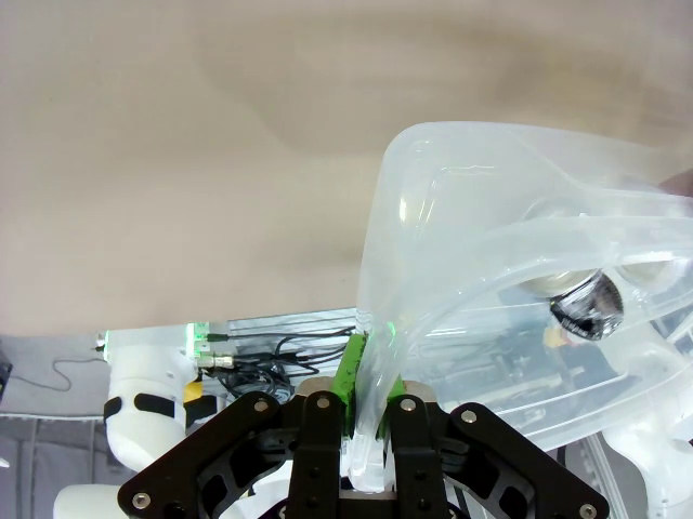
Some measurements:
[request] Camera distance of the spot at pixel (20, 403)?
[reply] 85.9 inches
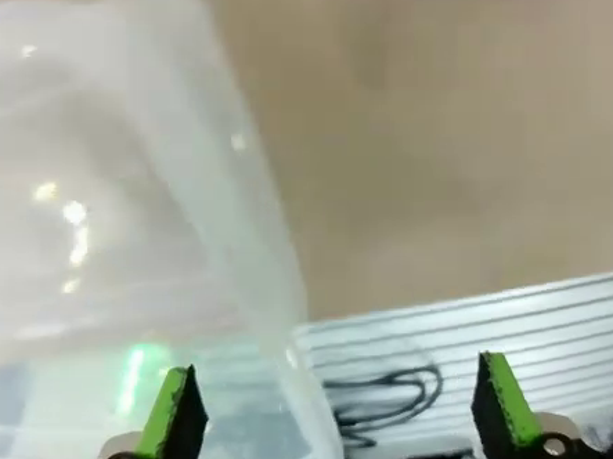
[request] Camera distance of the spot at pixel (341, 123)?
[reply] 7.5 inches
